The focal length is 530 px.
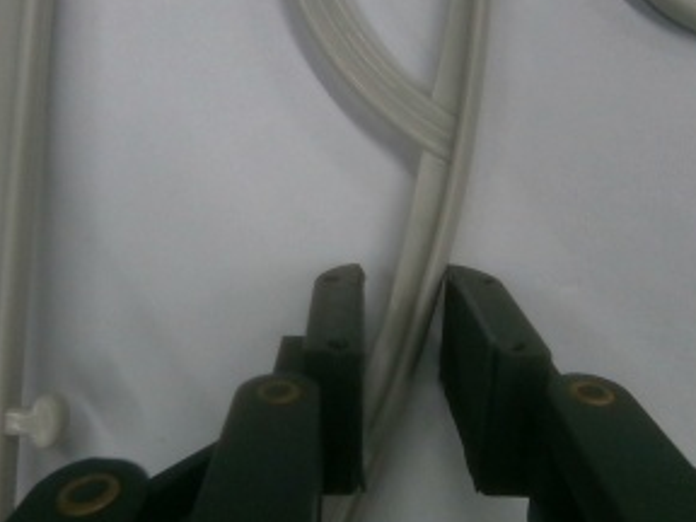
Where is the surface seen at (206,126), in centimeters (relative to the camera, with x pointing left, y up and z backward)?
(3.0, 2.9, -11.3)

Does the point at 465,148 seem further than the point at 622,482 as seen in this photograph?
Yes

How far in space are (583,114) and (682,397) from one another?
6.1 centimetres

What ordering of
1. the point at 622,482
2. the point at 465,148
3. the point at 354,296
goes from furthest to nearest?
the point at 465,148
the point at 354,296
the point at 622,482

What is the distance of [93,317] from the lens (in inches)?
4.34

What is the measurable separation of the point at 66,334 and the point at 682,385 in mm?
127

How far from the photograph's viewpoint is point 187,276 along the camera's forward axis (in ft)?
0.362

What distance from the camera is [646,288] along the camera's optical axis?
10.7cm

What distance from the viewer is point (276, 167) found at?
112mm

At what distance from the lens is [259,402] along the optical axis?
6.6 cm

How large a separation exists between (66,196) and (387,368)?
77 mm

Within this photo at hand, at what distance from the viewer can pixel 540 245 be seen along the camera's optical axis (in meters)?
0.108

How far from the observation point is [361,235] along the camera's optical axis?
110mm

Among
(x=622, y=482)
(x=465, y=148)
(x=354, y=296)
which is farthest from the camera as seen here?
(x=465, y=148)

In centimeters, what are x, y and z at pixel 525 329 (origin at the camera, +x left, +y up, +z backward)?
(-2.5, -1.0, -7.4)

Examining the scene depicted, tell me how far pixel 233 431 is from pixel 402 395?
1.96 inches

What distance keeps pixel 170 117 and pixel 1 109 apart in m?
0.034

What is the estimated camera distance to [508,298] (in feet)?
0.271

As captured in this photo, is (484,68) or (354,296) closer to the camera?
(354,296)

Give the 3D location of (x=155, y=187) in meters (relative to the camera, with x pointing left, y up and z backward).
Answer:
(0.041, 0.016, -0.112)

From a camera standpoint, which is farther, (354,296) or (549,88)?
(549,88)

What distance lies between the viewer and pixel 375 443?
4.08 inches

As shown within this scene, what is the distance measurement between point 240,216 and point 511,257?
0.187 feet
